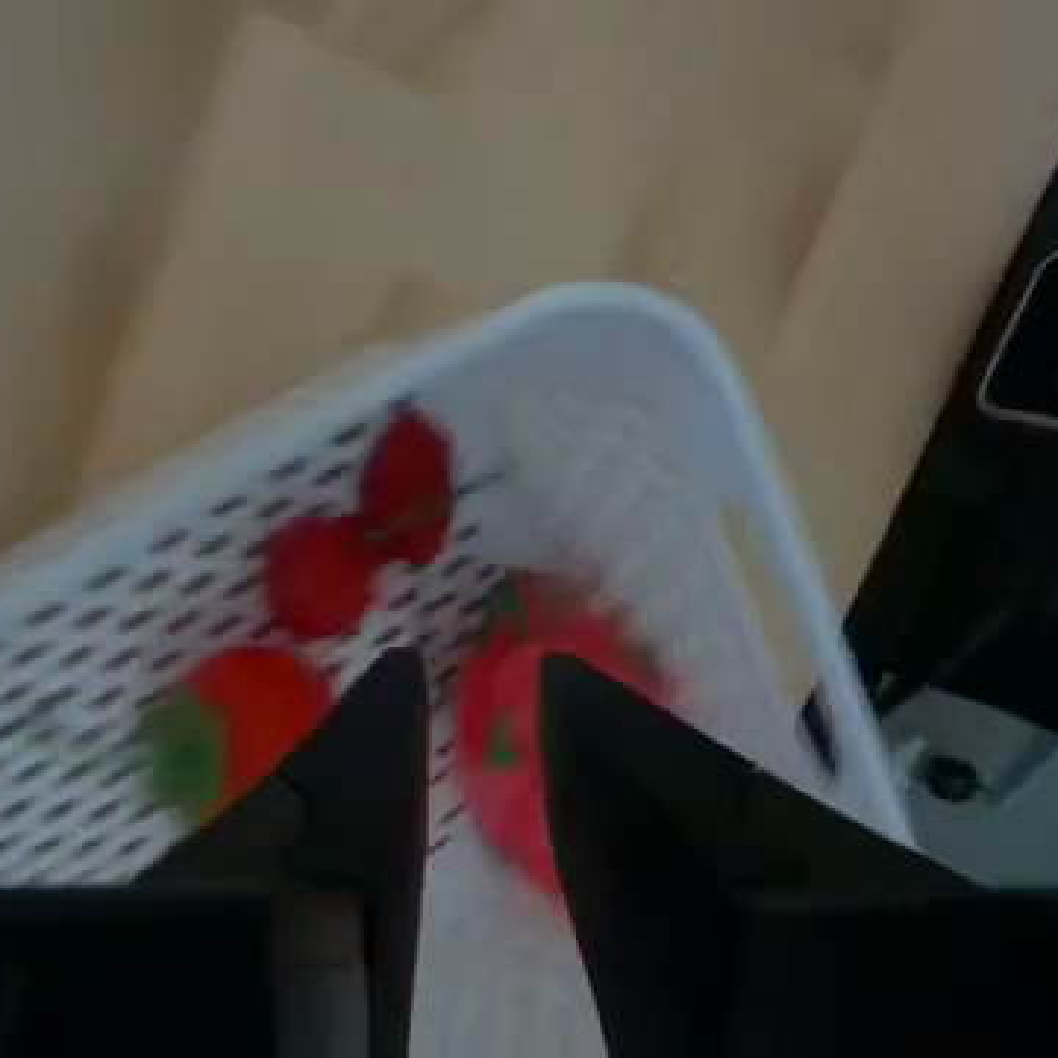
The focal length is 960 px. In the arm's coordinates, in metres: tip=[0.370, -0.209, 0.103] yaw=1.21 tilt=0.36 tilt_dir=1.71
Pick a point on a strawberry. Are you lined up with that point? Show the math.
Strawberry: at (404, 495)
Going straight down, the gripper lands at: (309, 562)
Offset right in the image ~ 0.021 m
Offset up in the image ~ 0.012 m
Image right, in the arm's axes = (cos(yaw), sin(yaw)) = (cos(1.21), sin(1.21)) = (0.353, 0.936)
Image up, in the arm's axes = (-sin(yaw), cos(yaw)) = (-0.936, 0.353)
Move = offset right * image right + offset up * image up = 0.021 * (0.353, 0.936) + 0.012 * (-0.936, 0.353) = (-0.004, 0.024) m
Goal = tip + move = (0.370, -0.209) + (-0.004, 0.024) = (0.366, -0.185) m
Length of the move = sqrt((-0.004)**2 + 0.024**2) = 0.024 m
Lined up (within 0.02 m)? 0.024 >= 0.02, so no
